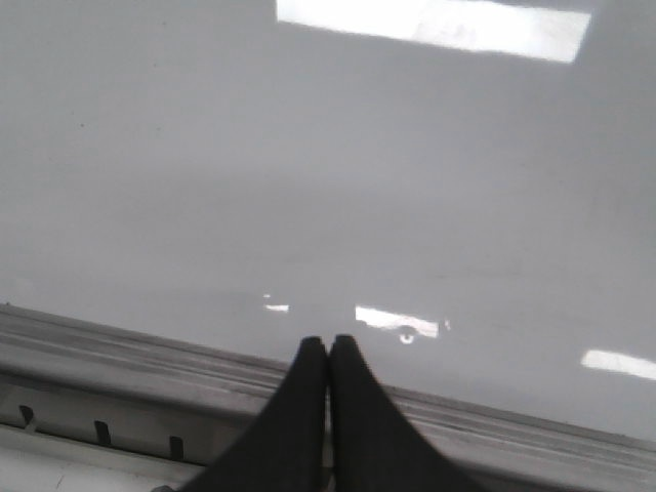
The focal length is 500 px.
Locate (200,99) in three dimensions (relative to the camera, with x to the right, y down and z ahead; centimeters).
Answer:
(-4.5, -4.7, 17.3)

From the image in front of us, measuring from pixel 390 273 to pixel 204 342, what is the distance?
67 millimetres

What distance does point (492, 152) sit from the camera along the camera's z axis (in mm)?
174

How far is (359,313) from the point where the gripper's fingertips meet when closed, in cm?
5.4

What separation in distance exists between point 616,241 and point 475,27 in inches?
3.48

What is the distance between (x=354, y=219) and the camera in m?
0.172

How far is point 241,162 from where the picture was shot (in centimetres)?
17.2

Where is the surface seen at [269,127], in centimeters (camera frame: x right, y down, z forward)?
(-2.2, -3.7, 17.3)

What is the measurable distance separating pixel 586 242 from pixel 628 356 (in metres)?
0.041

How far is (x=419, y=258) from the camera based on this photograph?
17.2cm

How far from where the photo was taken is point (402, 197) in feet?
0.567

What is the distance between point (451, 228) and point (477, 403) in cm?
6.0

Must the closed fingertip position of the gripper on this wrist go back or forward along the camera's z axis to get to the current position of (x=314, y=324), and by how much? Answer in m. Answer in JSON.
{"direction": "forward", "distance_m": 0.053}

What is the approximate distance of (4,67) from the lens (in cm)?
17.2

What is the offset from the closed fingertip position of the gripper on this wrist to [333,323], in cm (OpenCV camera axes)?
(0.0, -0.2, 5.3)

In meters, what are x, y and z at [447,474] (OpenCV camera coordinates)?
(0.014, 0.030, 0.063)

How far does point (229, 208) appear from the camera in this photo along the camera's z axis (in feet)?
0.562

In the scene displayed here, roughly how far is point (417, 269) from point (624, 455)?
0.299 ft

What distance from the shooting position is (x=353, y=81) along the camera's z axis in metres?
0.174

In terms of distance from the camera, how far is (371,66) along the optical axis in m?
0.175

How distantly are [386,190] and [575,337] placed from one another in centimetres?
8.1

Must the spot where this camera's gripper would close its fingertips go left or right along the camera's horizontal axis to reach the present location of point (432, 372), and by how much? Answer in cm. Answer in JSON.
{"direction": "right", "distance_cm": 3.3}
